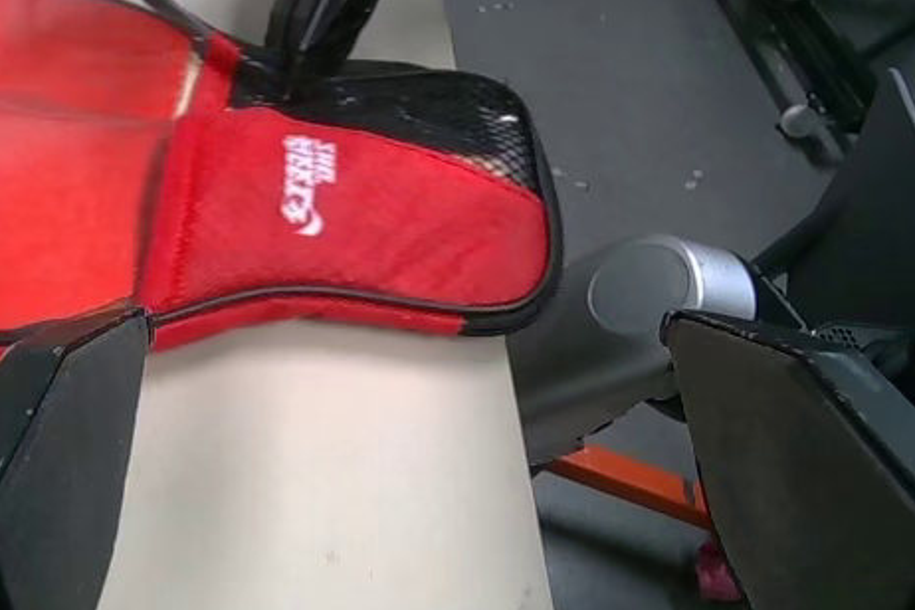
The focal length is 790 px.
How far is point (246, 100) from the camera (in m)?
0.268
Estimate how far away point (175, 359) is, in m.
0.226
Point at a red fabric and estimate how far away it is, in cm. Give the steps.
Location: (410, 224)
Edges: (160, 211), (544, 206)
Size in the image = √((544 - 160)² + (211 - 206)²) = 384 px
Real size ≈ 12.2 cm
Depth = focal length × real size / size in the image = 790 × 12.2 / 384 = 25.1 cm
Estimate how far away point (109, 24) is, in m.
0.271
